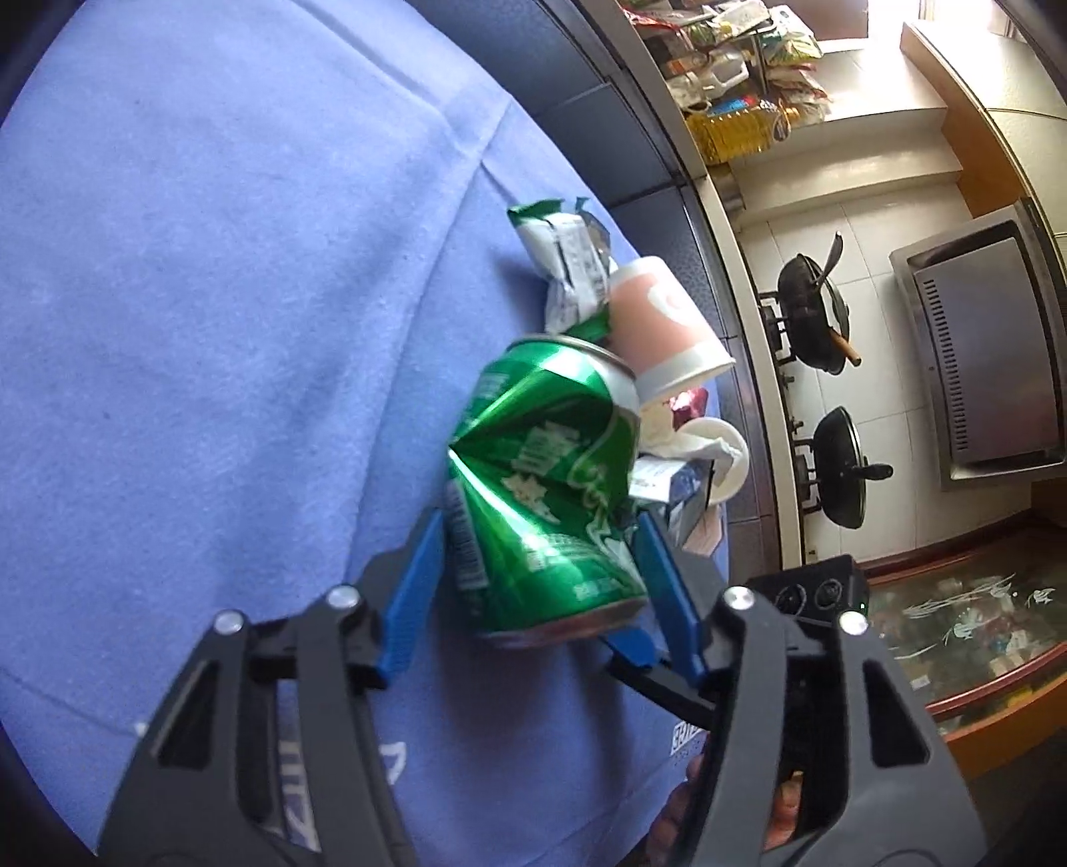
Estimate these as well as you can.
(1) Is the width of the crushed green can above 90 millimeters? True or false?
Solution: False
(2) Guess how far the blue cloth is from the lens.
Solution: 91 millimeters
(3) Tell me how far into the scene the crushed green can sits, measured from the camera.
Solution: 126 millimeters
